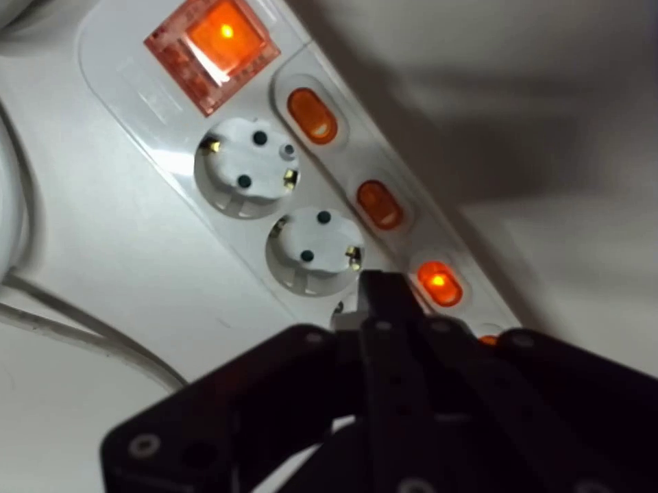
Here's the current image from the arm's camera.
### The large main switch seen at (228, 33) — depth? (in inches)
6.7 in, roughly.

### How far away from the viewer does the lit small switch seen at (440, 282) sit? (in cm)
About 20.5 cm.

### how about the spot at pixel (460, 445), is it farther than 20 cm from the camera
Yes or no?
no

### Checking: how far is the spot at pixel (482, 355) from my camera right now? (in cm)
The depth is 11.5 cm.

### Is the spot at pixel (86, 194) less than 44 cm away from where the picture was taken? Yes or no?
yes

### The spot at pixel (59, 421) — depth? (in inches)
10.9 in from the camera.

